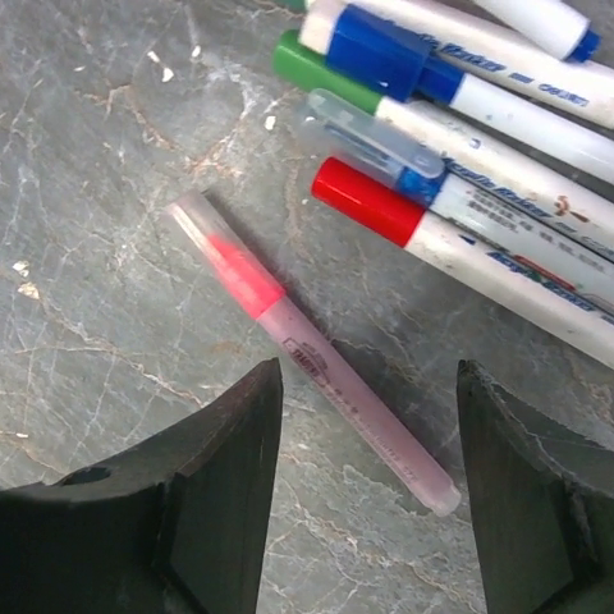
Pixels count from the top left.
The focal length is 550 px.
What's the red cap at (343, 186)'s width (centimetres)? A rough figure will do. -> My estimate is 1cm.
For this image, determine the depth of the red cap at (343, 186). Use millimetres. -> Estimated at 145mm.
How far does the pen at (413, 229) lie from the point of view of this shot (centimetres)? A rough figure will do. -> Approximately 15cm.
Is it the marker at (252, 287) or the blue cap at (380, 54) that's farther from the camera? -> The more distant is the marker.
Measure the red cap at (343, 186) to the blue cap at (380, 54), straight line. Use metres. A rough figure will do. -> Somewhere around 0.03m.
